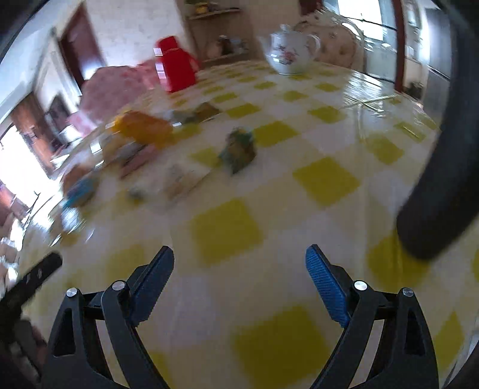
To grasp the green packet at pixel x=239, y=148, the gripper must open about 4.2 centimeters.
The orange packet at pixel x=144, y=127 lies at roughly 26.1 centimeters from the camera.
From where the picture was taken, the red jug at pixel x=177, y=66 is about 51.9 centimeters away.
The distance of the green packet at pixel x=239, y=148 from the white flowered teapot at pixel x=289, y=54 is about 41.0 centimeters.
